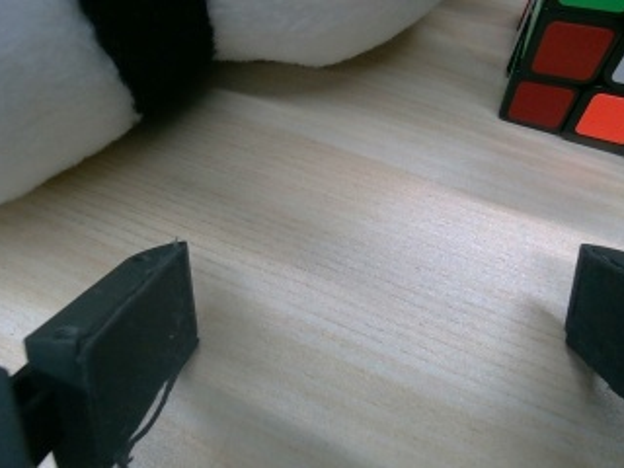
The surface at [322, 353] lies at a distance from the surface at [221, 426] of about three centimetres.
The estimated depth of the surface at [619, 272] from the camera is seven centimetres.
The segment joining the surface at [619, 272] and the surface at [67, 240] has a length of thirteen centimetres.
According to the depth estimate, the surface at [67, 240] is twelve centimetres from the camera.
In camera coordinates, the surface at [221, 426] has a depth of nine centimetres.
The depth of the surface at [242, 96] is fourteen centimetres.
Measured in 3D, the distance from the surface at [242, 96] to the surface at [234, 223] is five centimetres.
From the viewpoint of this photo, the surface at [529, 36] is ten centimetres away.
